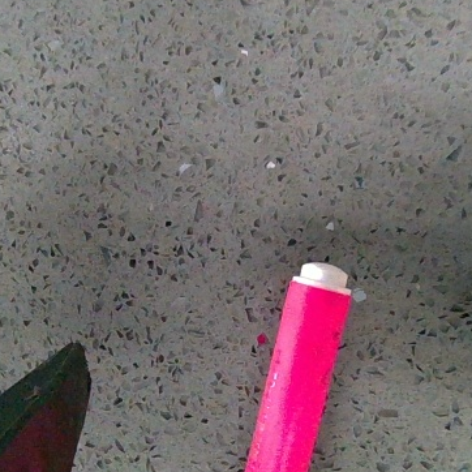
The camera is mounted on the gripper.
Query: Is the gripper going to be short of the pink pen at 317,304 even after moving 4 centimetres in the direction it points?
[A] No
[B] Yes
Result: A
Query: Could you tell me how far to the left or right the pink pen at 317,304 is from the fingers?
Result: Right: 0.9 centimetres
